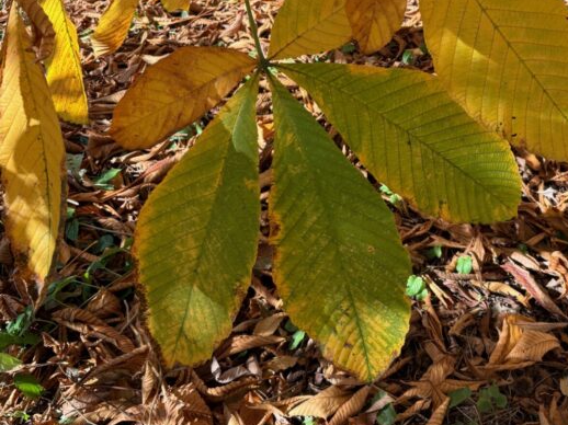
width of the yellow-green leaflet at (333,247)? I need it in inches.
~2.9 inches

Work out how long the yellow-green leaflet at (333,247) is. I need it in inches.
~7.1 inches

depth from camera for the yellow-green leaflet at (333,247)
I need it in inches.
~21.6 inches

